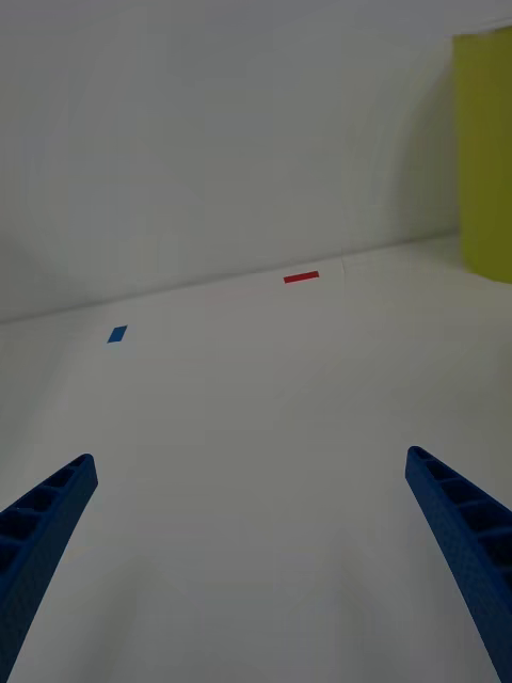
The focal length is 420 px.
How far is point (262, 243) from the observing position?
0.568 meters

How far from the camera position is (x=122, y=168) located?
0.506 m

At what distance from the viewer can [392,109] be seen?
1.550 feet

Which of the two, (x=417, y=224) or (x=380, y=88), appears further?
(x=417, y=224)

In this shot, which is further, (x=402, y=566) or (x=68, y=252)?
(x=68, y=252)

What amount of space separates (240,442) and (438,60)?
450 millimetres

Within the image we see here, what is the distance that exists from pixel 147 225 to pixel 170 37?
0.209 meters

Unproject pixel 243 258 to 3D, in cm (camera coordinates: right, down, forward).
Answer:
(-1.5, -11.8, 58.1)

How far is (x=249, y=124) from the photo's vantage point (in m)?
0.479

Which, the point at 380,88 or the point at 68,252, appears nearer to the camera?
the point at 380,88

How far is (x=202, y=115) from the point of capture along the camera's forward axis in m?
0.472

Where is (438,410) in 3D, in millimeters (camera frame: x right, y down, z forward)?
(139, 50, 314)

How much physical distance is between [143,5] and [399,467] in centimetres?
48.8

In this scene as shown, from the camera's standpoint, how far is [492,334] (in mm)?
374

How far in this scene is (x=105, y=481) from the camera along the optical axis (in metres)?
0.331

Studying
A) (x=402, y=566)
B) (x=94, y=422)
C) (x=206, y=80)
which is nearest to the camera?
(x=402, y=566)

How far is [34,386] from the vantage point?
1.577 ft

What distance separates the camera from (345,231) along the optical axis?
0.557 m

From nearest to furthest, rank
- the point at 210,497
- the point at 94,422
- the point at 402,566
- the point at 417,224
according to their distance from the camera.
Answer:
the point at 402,566
the point at 210,497
the point at 94,422
the point at 417,224

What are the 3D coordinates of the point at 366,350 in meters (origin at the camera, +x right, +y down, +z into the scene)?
(0.106, 0.006, 0.396)

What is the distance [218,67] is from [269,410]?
14.47 inches

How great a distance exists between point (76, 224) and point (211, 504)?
1.399ft

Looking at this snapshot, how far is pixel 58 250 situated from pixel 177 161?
0.212 metres
